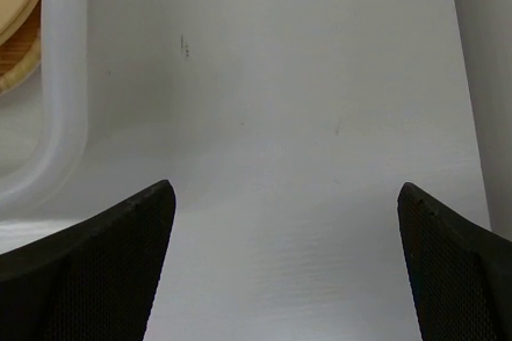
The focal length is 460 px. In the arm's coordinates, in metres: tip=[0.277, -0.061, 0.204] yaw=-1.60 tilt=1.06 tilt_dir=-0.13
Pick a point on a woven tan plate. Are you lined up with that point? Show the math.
Woven tan plate: at (2, 70)
Where the gripper would land if lowered vertically: (249, 206)
Offset right in the image ≈ -0.164 m
Offset up in the image ≈ 0.085 m
Image right, in the arm's axes = (cos(yaw), sin(yaw)) = (cos(-1.60), sin(-1.60)) = (-0.029, -1.000)
Image up, in the arm's axes = (-sin(yaw), cos(yaw)) = (1.000, -0.029)
Move = offset right · image right + offset up · image up = -0.164 · (-0.029, -1.000) + 0.085 · (1.000, -0.029) = (0.090, 0.162) m
Target = tip + move = (0.277, -0.061) + (0.090, 0.162) = (0.367, 0.101) m
Length of the move = √(0.090² + 0.162²) = 0.185 m
Lined up (within 0.02 m)? 0.185 ≥ 0.02, so no
